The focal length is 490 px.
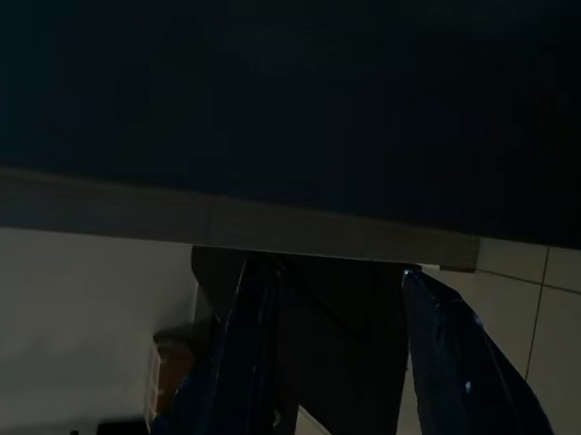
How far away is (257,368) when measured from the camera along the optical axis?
75 mm

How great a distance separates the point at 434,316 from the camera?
3.45 inches

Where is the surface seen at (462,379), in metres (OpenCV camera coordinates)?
(0.027, 0.025, 0.073)

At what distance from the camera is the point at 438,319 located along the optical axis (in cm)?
8.6

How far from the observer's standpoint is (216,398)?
6.9 cm

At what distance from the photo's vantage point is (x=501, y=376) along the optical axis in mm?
73

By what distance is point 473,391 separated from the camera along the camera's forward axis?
0.234 ft

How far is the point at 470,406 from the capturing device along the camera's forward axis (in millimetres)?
70

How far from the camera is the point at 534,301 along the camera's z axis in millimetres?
818

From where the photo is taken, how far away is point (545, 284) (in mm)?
809
